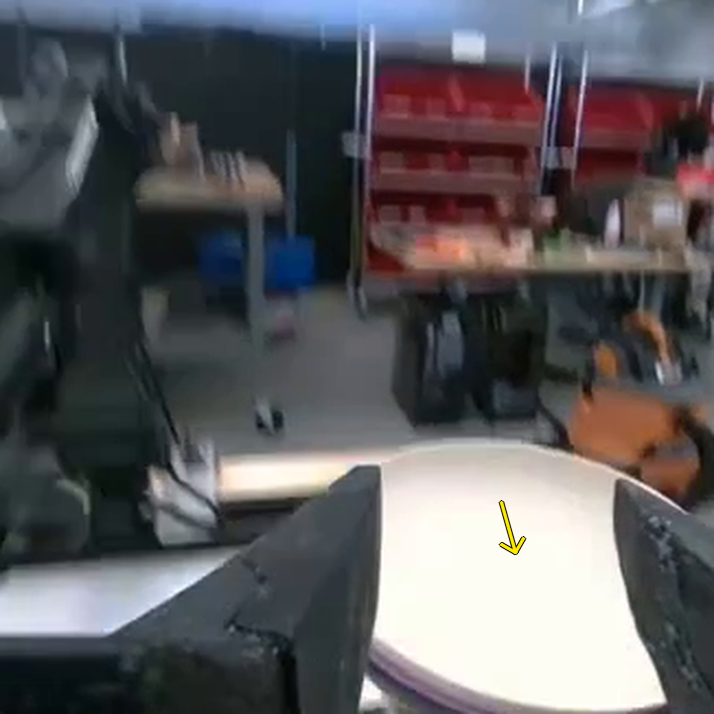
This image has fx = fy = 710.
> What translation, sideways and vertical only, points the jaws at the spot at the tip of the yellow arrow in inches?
right by 1.6; down by 6.5
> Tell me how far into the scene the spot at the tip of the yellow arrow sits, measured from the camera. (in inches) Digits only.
14.7
